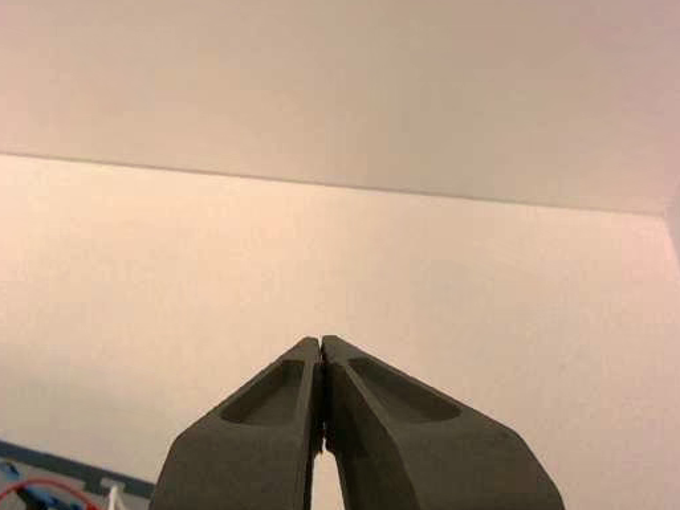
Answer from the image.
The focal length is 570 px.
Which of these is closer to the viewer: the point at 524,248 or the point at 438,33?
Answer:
The point at 438,33
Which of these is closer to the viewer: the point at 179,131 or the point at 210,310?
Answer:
The point at 210,310
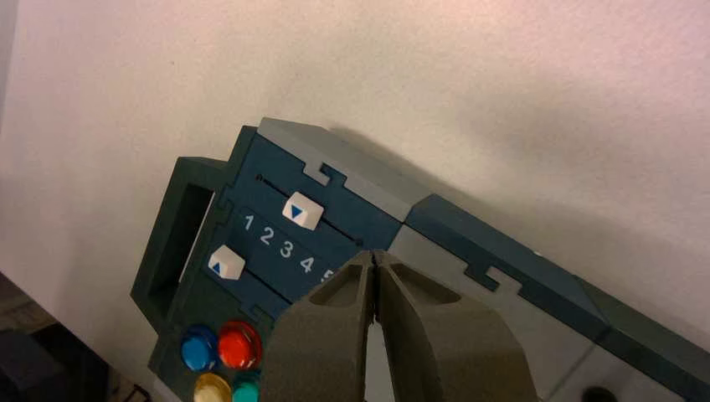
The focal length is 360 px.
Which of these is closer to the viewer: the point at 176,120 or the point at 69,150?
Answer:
The point at 176,120
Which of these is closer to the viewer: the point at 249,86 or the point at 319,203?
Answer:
The point at 319,203
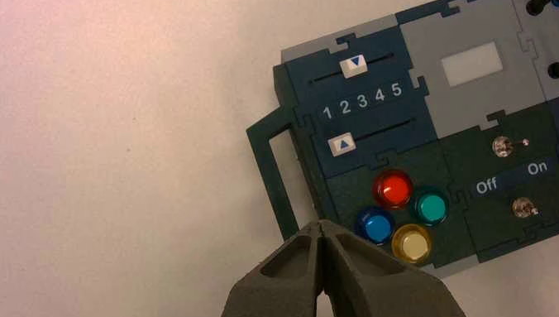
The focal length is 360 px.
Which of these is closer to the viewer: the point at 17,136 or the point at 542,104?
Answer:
The point at 542,104
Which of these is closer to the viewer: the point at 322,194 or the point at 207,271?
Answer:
The point at 322,194
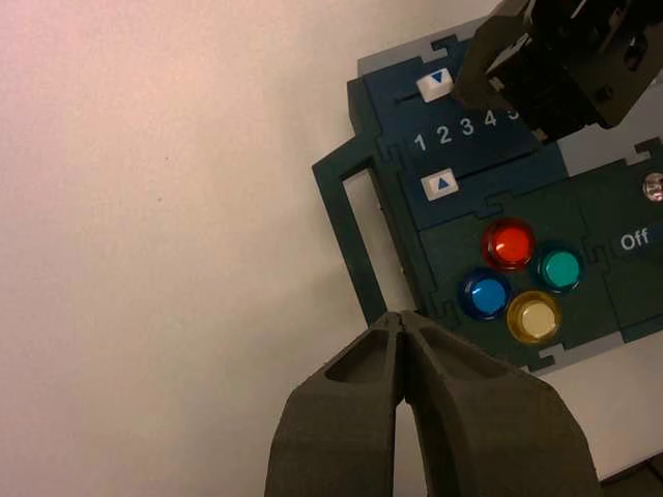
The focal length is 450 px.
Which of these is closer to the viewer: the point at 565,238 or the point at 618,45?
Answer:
The point at 618,45
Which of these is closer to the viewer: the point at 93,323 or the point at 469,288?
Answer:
The point at 469,288
